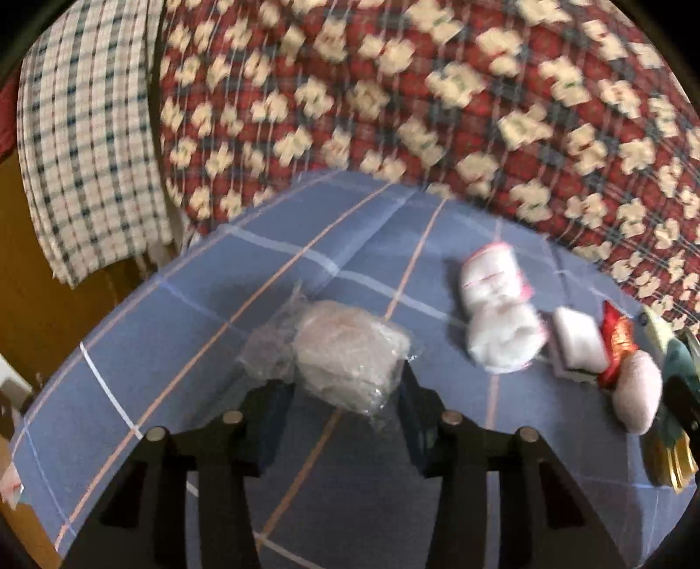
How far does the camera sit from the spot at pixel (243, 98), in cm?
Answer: 39
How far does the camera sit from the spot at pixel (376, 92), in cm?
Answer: 30
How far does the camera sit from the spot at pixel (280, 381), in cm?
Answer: 10
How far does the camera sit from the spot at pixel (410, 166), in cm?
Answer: 38
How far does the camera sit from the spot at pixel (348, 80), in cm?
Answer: 31
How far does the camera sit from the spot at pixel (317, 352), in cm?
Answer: 11
